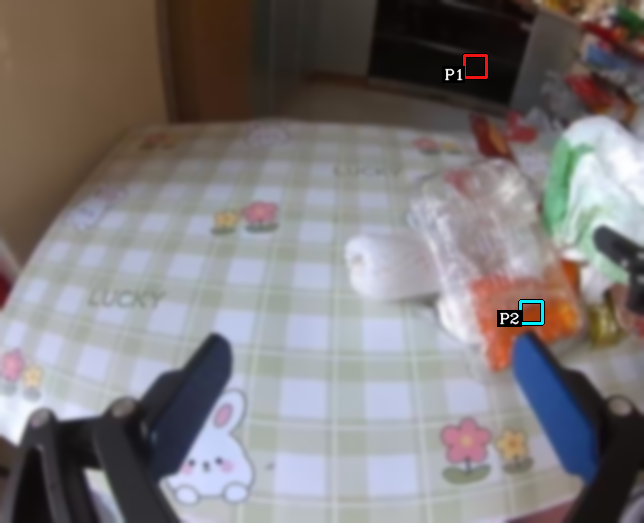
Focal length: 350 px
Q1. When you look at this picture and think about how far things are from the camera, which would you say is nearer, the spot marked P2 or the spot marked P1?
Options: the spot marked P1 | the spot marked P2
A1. the spot marked P2

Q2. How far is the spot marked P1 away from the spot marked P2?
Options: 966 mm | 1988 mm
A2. 1988 mm

